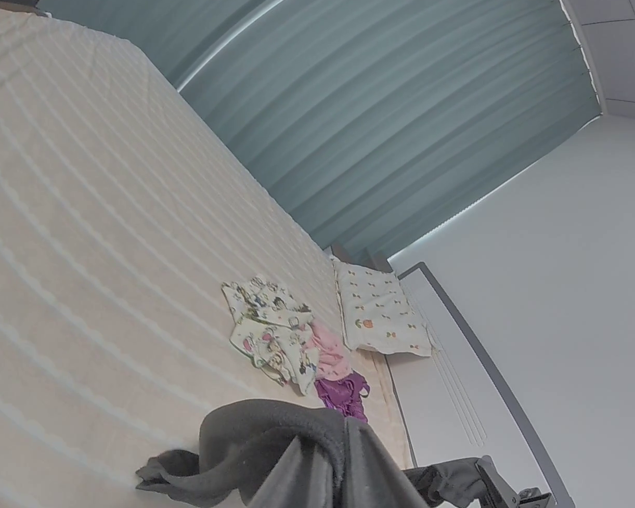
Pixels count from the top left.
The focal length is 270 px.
For the spot at pixel x=191, y=300 versus the spot at pixel x=258, y=51, the deeper object is the spot at pixel x=258, y=51.
The camera is separated from the spot at pixel x=480, y=136 by 158.5 cm.
From where the picture was taken, the spot at pixel x=147, y=408 is about 30.5 cm away.
The distance from the camera to the spot at pixel x=509, y=386 comes out to 76.9 cm.
